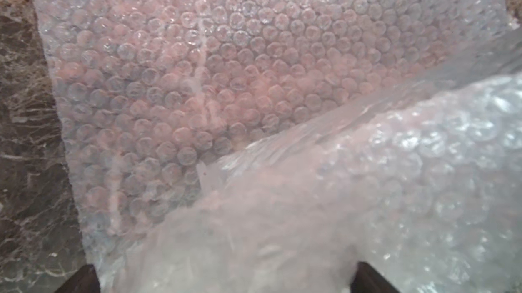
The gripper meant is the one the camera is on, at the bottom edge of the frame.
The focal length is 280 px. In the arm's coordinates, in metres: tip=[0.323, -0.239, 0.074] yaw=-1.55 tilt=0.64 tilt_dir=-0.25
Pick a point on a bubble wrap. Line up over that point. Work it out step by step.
Bubble wrap: at (236, 3)
Going straight down, the gripper lands at: (202, 236)
Offset right in the picture ≈ 0.019 m
Offset up in the picture ≈ 0.125 m
Picture right, in the arm's axes = (cos(yaw), sin(yaw)) = (cos(-1.55), sin(-1.55)) = (0.021, -1.000)
Picture up, in the arm's axes = (-sin(yaw), cos(yaw)) = (1.000, 0.021)
Move = offset right × picture right + offset up × picture up = 0.019 × (0.021, -1.000) + 0.125 × (1.000, 0.021) = (0.125, -0.016) m
Target = tip + move = (0.323, -0.239) + (0.125, -0.016) = (0.448, -0.255) m
Length of the move = √(0.125² + (-0.016)²) = 0.126 m
Lined up to begin with (within 0.02 m)? 0.126 ≥ 0.02, so no
